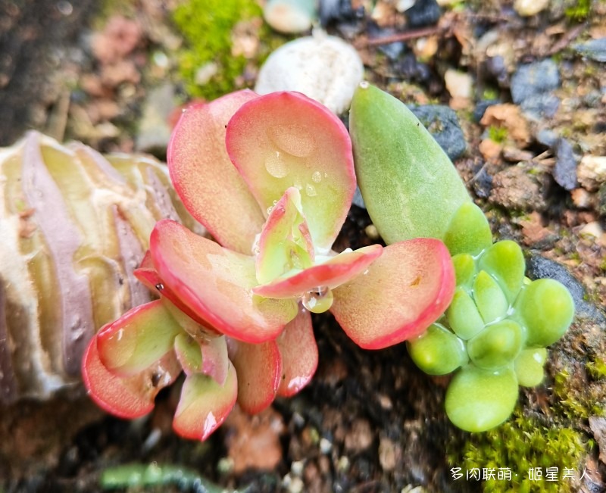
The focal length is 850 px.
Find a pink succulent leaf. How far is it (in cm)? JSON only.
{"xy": [213, 173], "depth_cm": 9.9}
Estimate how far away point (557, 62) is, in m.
0.119
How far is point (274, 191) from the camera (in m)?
0.098
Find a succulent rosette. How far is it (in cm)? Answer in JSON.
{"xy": [258, 266], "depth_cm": 9.4}
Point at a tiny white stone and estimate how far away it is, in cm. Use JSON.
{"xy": [314, 70], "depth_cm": 12.1}
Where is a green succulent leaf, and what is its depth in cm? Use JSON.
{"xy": [401, 169], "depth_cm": 9.7}
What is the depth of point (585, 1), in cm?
11.9
